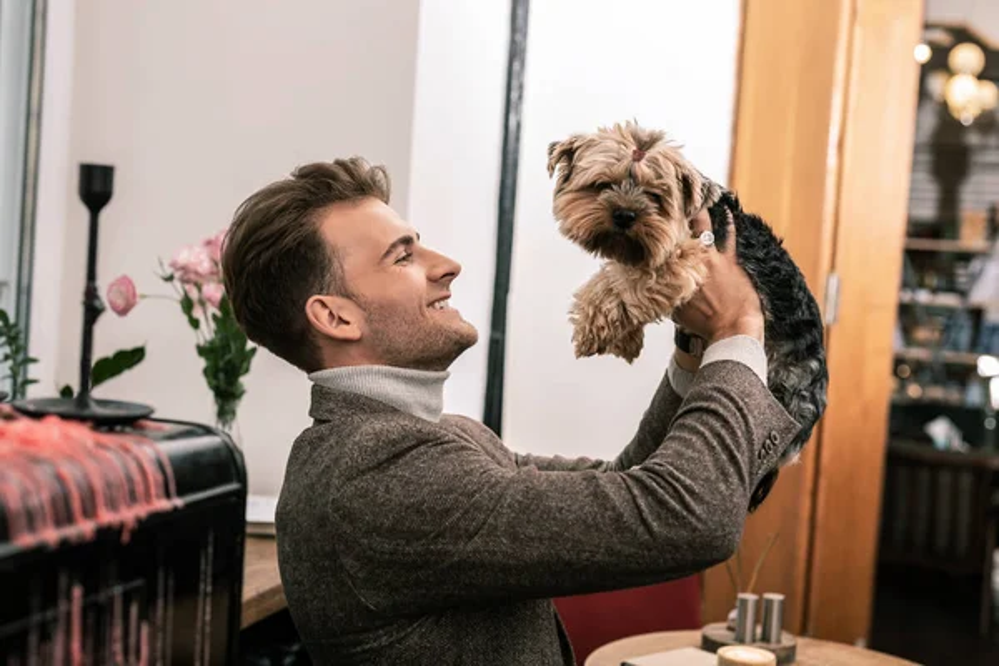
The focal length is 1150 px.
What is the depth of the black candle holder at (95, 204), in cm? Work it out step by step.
Endpoints: (110, 164), (39, 416)
Physical span ≈ 24.0 cm
Span in the image = √((110 − 39)² + (416 − 164)²) = 262 px
Depth = focal length × physical span ÷ span in the image = 1150 × 24.0 ÷ 262 = 105.3 cm
